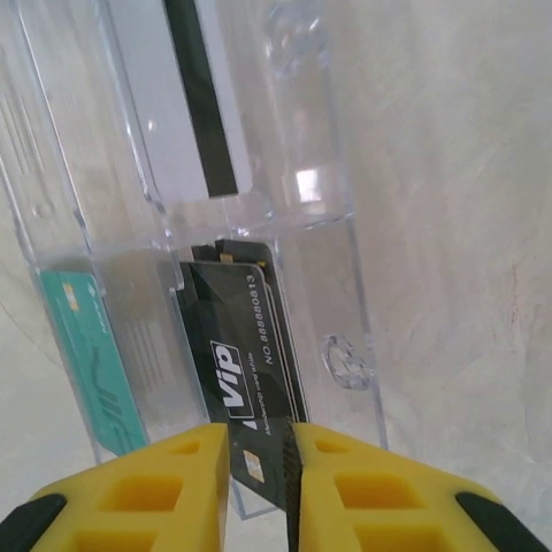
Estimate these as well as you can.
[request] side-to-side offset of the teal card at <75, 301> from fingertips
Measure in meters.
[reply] Left by 0.07 m
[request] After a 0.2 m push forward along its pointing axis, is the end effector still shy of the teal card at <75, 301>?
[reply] No
